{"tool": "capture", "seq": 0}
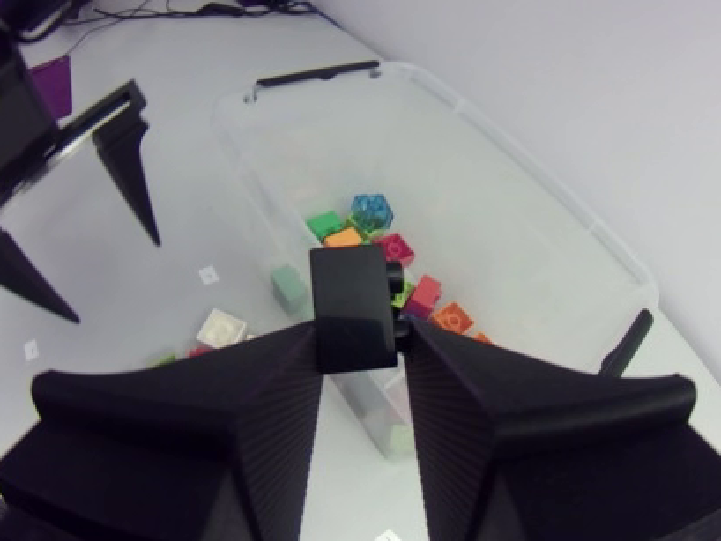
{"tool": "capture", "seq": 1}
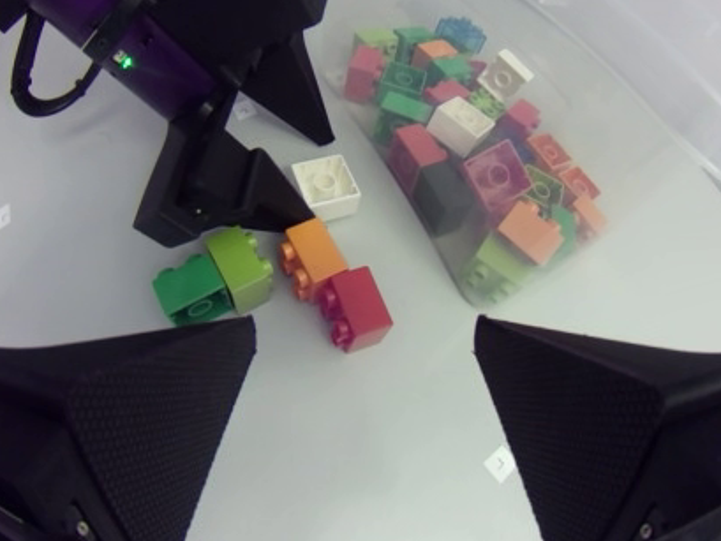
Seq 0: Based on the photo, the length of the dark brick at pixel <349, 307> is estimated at 34 mm.
